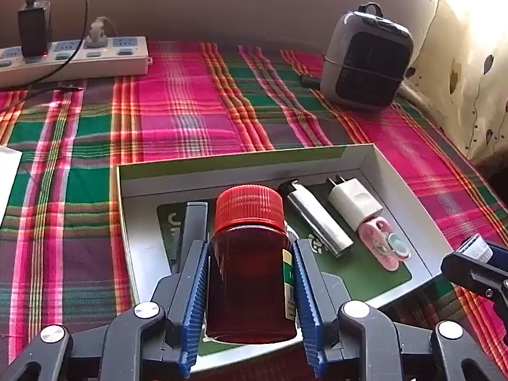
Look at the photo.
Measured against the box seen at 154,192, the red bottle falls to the right in the image.
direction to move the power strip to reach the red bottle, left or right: right
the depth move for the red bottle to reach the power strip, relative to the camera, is farther
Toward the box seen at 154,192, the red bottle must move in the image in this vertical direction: up.
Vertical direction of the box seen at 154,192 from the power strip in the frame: down
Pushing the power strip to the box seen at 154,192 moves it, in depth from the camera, closer
